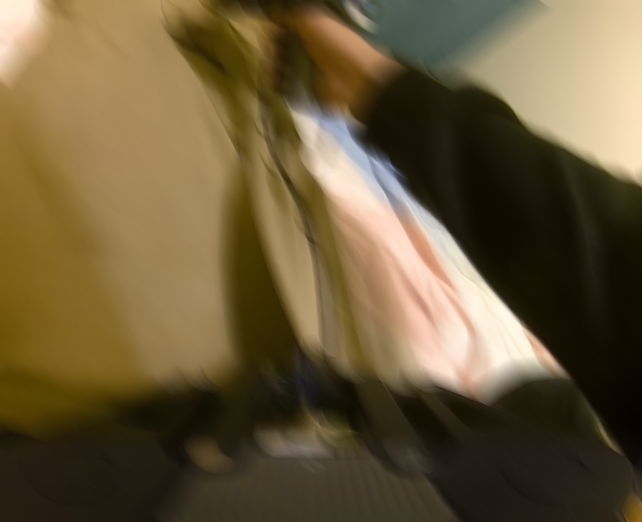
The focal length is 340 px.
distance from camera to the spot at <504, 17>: 139 centimeters.
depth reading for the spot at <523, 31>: 136 centimeters.
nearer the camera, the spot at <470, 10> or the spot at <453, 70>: The spot at <470, 10>.
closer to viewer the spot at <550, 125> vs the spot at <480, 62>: The spot at <550, 125>.
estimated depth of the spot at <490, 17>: 142 centimeters.
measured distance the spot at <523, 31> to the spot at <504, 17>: 14 centimeters.
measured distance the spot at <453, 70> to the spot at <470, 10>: 42 centimeters.
